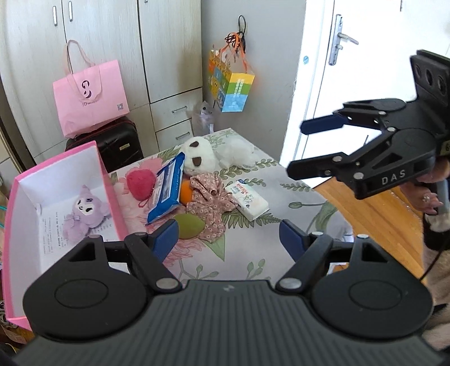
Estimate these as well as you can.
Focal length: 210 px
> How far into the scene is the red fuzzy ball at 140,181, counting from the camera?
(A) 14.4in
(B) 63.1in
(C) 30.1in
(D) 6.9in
A
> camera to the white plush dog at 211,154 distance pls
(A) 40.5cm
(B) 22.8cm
A
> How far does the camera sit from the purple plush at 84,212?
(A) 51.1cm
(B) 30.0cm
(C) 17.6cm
B
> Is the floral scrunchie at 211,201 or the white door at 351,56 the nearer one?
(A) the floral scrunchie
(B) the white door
A
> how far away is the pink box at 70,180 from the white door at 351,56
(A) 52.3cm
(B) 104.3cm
B
